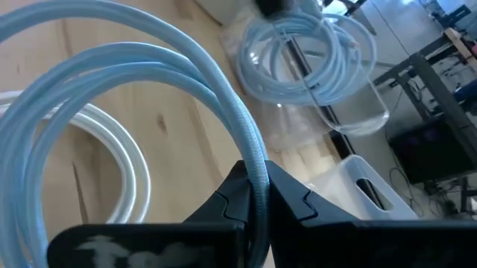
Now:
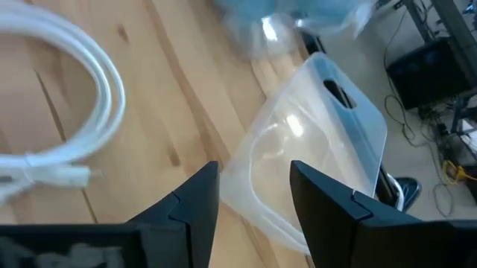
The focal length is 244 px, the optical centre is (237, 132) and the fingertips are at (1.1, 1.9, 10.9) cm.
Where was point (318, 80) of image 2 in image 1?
[349, 180]
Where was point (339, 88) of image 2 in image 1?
[372, 188]
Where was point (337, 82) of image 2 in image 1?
[371, 182]
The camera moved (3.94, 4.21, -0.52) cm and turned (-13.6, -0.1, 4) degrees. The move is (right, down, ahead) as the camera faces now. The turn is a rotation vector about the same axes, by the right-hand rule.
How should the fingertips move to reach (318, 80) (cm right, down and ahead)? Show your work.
In image 1: (349, 180)
Lens distortion: small
Corrected for the turn = (349, 180) rotated by (13.6, 0.1, -4) degrees = (349, 114)
Disparity in y = 114 - 80 = 34 px
Pixels from centre = 114 - 132 = -18 px
Depth = (focal length * move down - pixels from centre * move ahead) / disparity = (244 * 4.21 - (-18) * (-0.52)) / 34 = (1027.24 - 9.36) / 34 = 1017.88 / 34 = 29.9 cm
Right of the camera: about 10.1 cm
Down from the camera: about -6.5 cm
Offset = (right, down, depth) - fingertips = (10.1, -6.5, 29.9) - (1.1, 1.9, 10.9) = (9.0, -8.4, 19.0) cm
Between the fingers? no
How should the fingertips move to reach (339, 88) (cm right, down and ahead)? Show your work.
In image 1: (372, 188)
Lens distortion: small
Corrected for the turn = (372, 188) rotated by (13.6, 0.1, -4) degrees = (371, 120)
Disparity in x = 371 - 339 = 32 px
Pixels from centre = 371 - 237 = 134 px
Depth = (focal length * move right - pixels from centre * move ahead) / disparity = (244 * 3.94 - 134 * (-0.52)) / 32 = (961.36 - (-69.68)) / 32 = 1031.04 / 32 = 32.2 cm
Right of the camera: about 13.6 cm
Down from the camera: about -5.9 cm
Offset = (right, down, depth) - fingertips = (13.6, -5.9, 32.2) - (1.1, 1.9, 10.9) = (12.5, -7.8, 21.3) cm
Between the fingers? no
